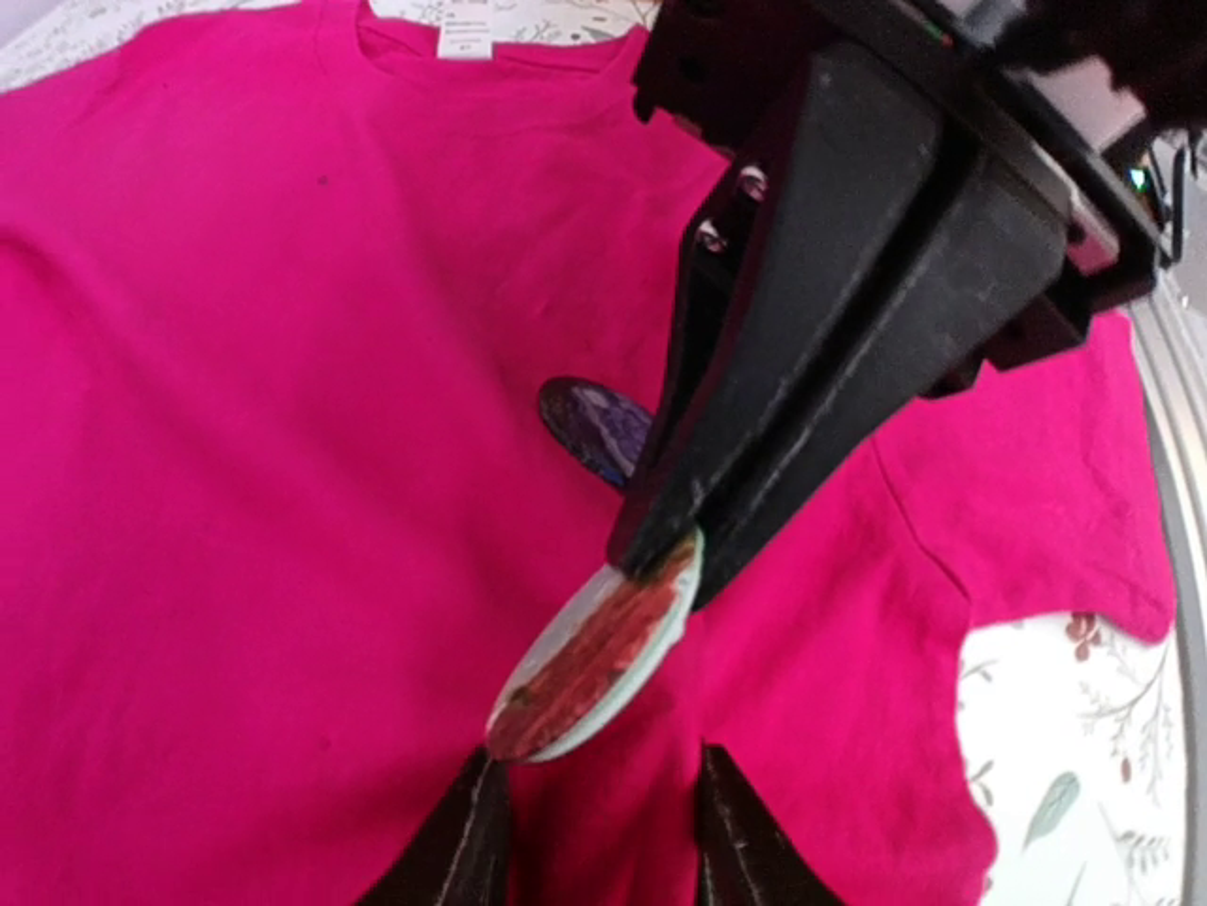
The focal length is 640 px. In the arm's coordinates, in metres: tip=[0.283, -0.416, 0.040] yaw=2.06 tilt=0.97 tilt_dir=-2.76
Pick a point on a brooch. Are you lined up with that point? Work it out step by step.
Brooch: pixel (595, 652)
Spot straight below the gripper: (584, 772)
Gap right in the image ~ -0.004 m
Gap up in the image ~ 0.016 m
Image right, in the arm's axes = (cos(yaw), sin(yaw)) = (cos(2.06), sin(2.06)) = (-0.470, 0.883)
Image up, in the arm's axes = (-sin(yaw), cos(yaw)) = (-0.883, -0.470)
Move = gap right * image right + gap up * image up = -0.004 * (-0.470, 0.883) + 0.016 * (-0.883, -0.470) = (-0.012, -0.011) m
Target = tip + move = (0.283, -0.416) + (-0.012, -0.011) = (0.271, -0.427) m
Distance to move = sqrt((-0.012)**2 + (-0.011)**2) = 0.016 m
Lined up (within 0.02 m)? 0.016 < 0.02, so yes
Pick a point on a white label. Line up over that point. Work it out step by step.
White label: pixel (466, 29)
Spot straight below the gripper: (584, 772)
Gap right in the image ~ -0.062 m
Gap up in the image ~ 0.318 m
Image right, in the arm's axes = (cos(yaw), sin(yaw)) = (cos(2.06), sin(2.06)) = (-0.470, 0.883)
Image up, in the arm's axes = (-sin(yaw), cos(yaw)) = (-0.883, -0.470)
Move = gap right * image right + gap up * image up = -0.062 * (-0.470, 0.883) + 0.318 * (-0.883, -0.470) = (-0.252, -0.204) m
Target = tip + move = (0.283, -0.416) + (-0.252, -0.204) = (0.031, -0.620) m
Distance to move = sqrt((-0.252)**2 + (-0.204)**2) = 0.324 m
Lined up before the move (within 0.02 m)? 0.324 >= 0.02, so no
